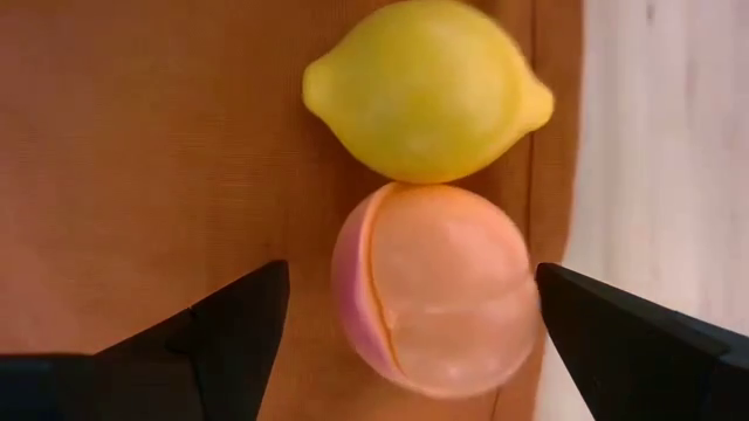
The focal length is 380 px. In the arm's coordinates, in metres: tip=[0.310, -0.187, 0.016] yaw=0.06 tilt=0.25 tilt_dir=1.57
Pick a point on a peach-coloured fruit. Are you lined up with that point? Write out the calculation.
Peach-coloured fruit: at (439, 287)
Going straight down, the gripper lands at: (407, 278)
Offset right in the image ≈ 0.005 m
Offset up in the image ≈ 0.004 m
Image right, in the arm's axes = (cos(yaw), sin(yaw)) = (cos(0.06), sin(0.06)) = (0.998, 0.060)
Image up, in the arm's axes = (-sin(yaw), cos(yaw)) = (-0.060, 0.998)
Move = offset right × image right + offset up × image up = 0.005 × (0.998, 0.060) + 0.004 × (-0.060, 0.998) = (0.005, 0.004) m
New position = tip + move = (0.310, -0.187) + (0.005, 0.004) = (0.315, -0.183) m
Length of the move = √(0.005² + 0.004²) = 0.006 m
Lined up (within 0.02 m)? 0.006 < 0.02, so yes
